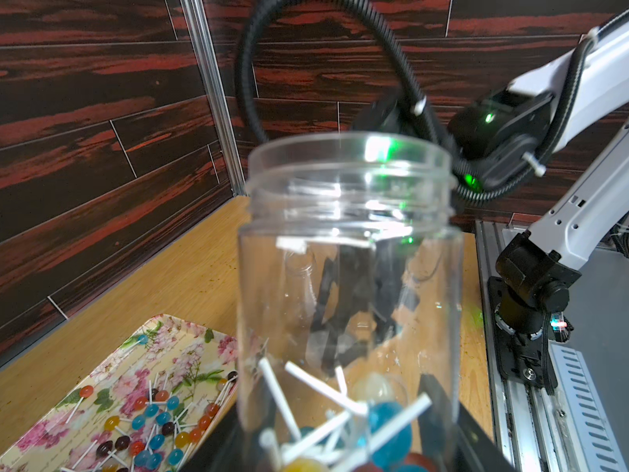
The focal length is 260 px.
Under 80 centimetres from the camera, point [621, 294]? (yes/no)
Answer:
Yes
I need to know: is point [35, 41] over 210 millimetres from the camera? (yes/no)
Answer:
Yes
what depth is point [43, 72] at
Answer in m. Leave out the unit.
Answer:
0.456
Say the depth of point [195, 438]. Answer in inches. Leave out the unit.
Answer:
2.6
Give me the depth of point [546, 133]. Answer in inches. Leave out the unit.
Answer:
7.8
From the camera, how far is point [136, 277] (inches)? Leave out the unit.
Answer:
23.0
